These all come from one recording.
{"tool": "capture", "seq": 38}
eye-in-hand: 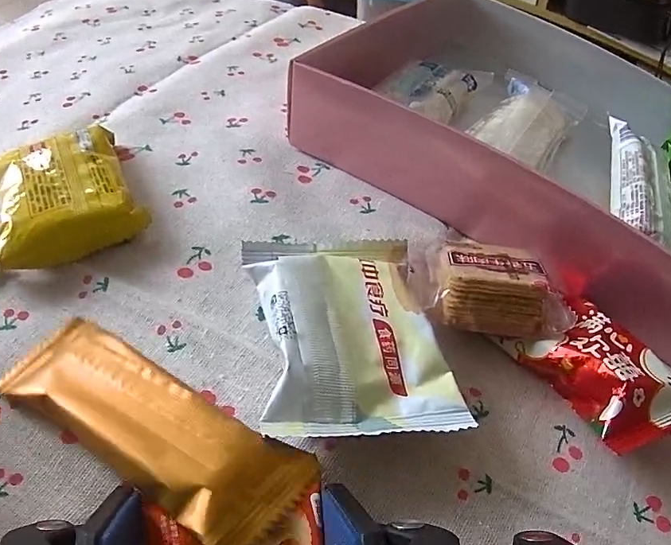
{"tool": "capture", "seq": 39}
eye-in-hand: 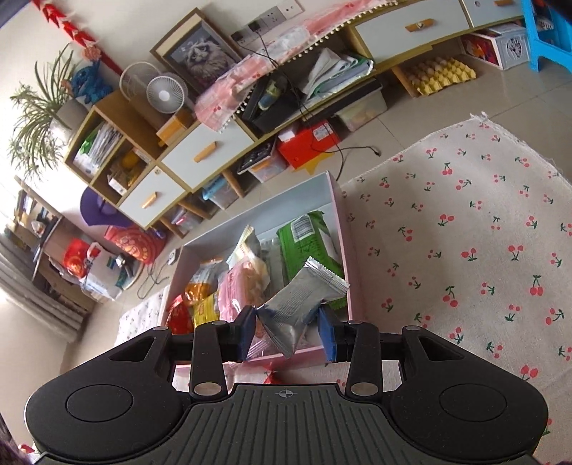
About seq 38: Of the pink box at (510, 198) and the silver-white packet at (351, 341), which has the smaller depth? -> silver-white packet
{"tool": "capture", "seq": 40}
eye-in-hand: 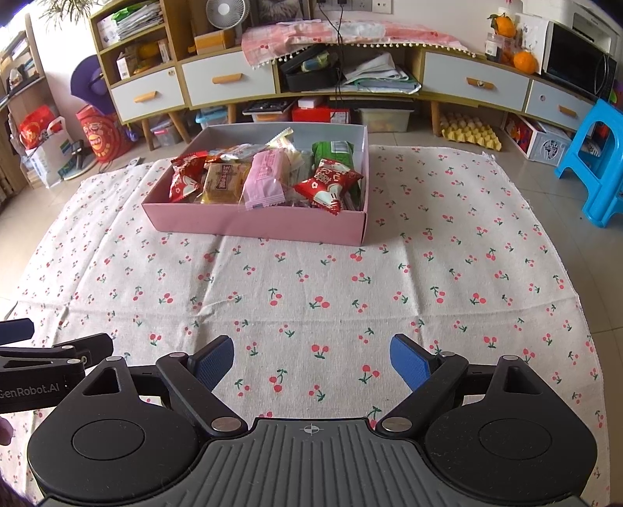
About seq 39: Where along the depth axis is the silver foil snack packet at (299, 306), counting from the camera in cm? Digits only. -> 13.1
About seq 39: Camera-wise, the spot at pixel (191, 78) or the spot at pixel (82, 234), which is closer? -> spot at pixel (191, 78)
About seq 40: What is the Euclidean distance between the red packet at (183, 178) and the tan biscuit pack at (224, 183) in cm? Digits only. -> 6.3
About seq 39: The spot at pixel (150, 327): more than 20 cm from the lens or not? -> Yes
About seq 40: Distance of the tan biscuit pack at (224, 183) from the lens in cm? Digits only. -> 28.0
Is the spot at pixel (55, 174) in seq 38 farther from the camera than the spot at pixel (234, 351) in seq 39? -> Yes
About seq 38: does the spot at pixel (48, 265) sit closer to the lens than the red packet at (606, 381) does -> No
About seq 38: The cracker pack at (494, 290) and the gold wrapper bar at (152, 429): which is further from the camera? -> cracker pack
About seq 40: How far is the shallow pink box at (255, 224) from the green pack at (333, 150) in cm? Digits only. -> 13.2
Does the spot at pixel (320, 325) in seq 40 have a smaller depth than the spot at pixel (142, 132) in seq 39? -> Yes
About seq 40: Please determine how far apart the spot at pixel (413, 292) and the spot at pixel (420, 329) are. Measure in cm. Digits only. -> 3.7
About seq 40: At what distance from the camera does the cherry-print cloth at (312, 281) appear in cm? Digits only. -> 26.8
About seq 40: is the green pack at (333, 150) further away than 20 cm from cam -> Yes
